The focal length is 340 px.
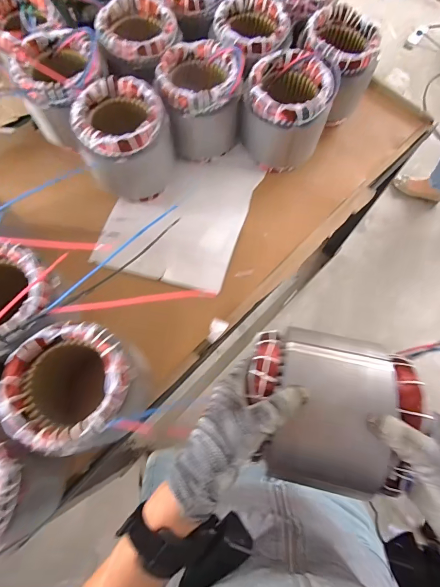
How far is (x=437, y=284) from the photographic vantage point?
4.364ft

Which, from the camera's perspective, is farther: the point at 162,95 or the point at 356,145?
the point at 356,145

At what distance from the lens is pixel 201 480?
26.6cm

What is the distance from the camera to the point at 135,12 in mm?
626

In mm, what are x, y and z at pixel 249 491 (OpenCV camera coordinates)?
(38, 257, 447)

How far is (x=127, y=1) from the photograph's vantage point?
612 millimetres

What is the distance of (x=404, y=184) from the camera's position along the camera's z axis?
153.3cm

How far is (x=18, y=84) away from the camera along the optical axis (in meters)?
0.563

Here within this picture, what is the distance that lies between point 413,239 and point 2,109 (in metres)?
1.536

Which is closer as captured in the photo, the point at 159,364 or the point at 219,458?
the point at 219,458

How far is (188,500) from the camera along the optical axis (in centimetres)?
26.2

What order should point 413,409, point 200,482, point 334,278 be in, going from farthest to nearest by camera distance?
point 334,278, point 413,409, point 200,482

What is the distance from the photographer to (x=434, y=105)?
170.8 cm

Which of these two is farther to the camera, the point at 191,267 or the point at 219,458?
the point at 191,267

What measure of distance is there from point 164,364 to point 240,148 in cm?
45.8

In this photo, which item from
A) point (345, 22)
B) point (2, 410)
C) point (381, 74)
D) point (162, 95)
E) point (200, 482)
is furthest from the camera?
point (381, 74)

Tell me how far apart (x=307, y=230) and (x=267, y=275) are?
12.1cm

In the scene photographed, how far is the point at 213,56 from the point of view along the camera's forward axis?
0.587 meters

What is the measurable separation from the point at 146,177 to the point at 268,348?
0.411 metres

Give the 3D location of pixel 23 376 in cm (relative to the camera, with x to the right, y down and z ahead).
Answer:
(-24.0, 10.1, 42.5)

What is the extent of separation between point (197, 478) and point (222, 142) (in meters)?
0.592

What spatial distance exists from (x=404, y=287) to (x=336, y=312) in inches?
12.51

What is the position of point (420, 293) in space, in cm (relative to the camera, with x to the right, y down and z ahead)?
(83.1, 0.1, 137.7)
